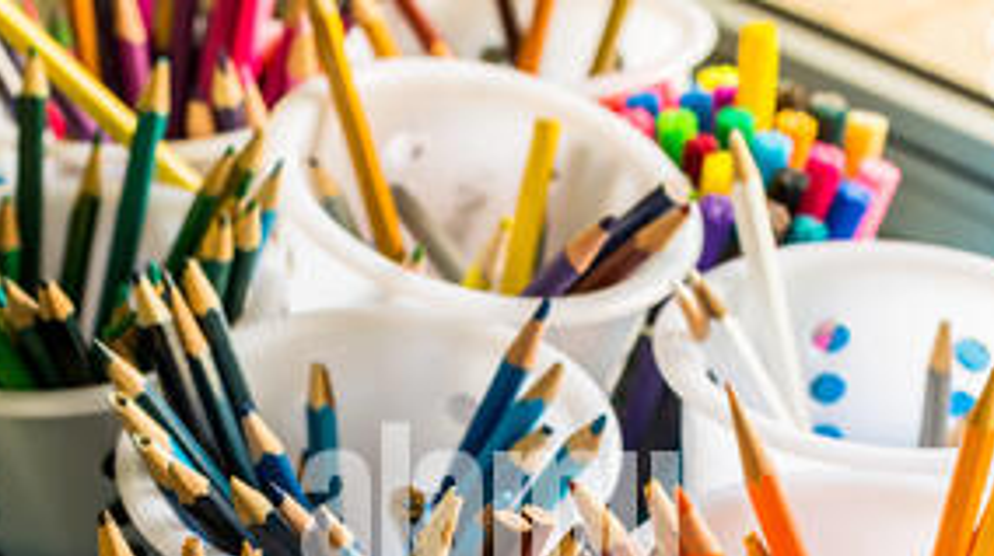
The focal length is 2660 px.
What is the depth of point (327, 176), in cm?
61.7
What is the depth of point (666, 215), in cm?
56.3
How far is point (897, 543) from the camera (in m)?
0.522
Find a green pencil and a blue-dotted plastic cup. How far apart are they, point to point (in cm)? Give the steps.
Green pencil: pixel (138, 187), depth ≈ 57.6 cm
Blue-dotted plastic cup: pixel (887, 358), depth ≈ 59.7 cm
Offset across the image ≈ 16.9 cm
Depth offset = 59.7 - 57.6 = 2.1 cm
Straight-line distance = √(offset across the image² + depth offset²) = √(16.9² + 2.1²) = 17.0 cm
